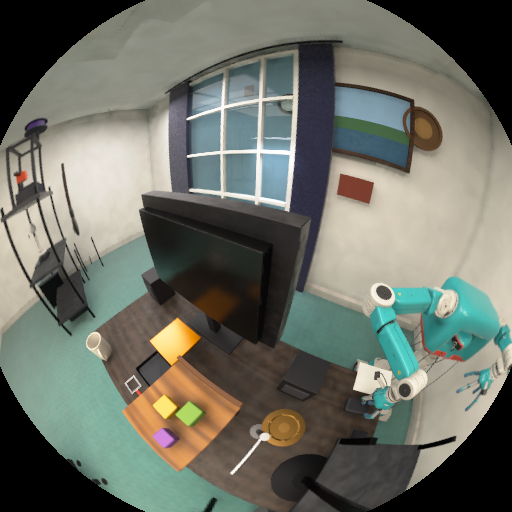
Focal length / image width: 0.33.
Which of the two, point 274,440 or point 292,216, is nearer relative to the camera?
point 292,216

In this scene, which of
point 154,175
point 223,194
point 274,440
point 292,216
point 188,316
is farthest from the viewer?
point 154,175

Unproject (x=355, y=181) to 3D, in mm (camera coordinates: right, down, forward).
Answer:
(820, -614, 1123)

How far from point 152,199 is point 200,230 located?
27.1 cm

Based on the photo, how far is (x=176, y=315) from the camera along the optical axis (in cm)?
69.4

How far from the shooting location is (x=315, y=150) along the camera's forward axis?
1122 millimetres

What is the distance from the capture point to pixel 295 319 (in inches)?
61.80

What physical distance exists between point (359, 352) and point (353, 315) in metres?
0.469

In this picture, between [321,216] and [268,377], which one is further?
[321,216]

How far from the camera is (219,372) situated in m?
0.495

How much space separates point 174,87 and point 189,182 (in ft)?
5.297

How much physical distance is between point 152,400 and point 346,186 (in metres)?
1.664

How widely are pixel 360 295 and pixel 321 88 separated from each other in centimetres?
205.9

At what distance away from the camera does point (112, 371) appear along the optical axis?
38.6cm

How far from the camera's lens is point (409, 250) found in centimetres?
109.6

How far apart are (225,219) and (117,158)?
3451 millimetres

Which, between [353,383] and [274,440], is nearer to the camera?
[274,440]

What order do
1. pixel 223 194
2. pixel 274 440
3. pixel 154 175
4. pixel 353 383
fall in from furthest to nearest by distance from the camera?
pixel 154 175
pixel 223 194
pixel 353 383
pixel 274 440

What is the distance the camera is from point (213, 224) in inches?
12.49

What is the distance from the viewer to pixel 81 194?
5.283ft

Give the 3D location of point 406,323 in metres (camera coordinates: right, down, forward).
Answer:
(1.744, 0.782, 1.278)

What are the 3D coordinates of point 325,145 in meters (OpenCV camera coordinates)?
(0.553, -0.880, 1.057)

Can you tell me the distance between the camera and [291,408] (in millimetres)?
384
